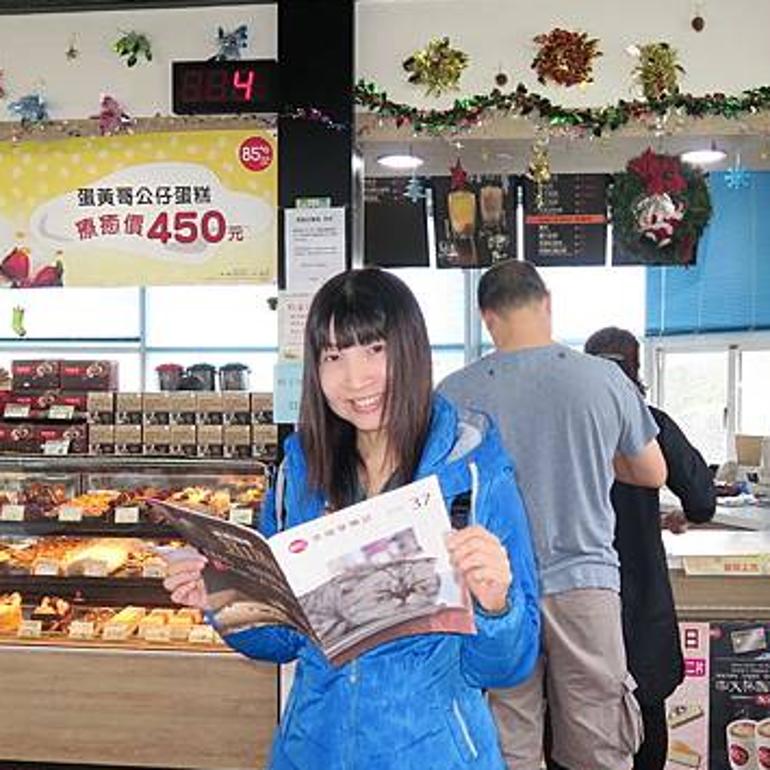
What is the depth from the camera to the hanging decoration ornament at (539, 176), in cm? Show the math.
Edges: (534, 141), (543, 205)
Actual size across the line of sight ≈ 26.2 cm
Size in the image = √((543 - 534)² + (205 - 141)²) = 65 px
Focal length ≈ 1000 px
Depth = focal length × actual size / size in the image = 1000 × 26.2 / 65 = 403.1 cm
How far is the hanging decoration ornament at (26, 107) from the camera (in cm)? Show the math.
Edges: (7, 108), (48, 108)
Actual size across the line of sight ≈ 17.1 cm
Size in the image = 48 - 7 = 41 px
Depth = focal length × actual size / size in the image = 1000 × 17.1 / 41 = 417.1 cm
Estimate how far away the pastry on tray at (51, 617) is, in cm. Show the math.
Edges: (31, 615), (72, 615)
Actual size across the line of sight ≈ 17.2 cm
Size in the image = 72 - 31 = 41 px
Depth = focal length × actual size / size in the image = 1000 × 17.2 / 41 = 419.5 cm
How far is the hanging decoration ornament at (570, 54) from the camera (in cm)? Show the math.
Edges: (533, 55), (600, 55)
Actual size across the line of sight ≈ 26.4 cm
Size in the image = 600 - 533 = 67 px
Depth = focal length × actual size / size in the image = 1000 × 26.4 / 67 = 394.0 cm
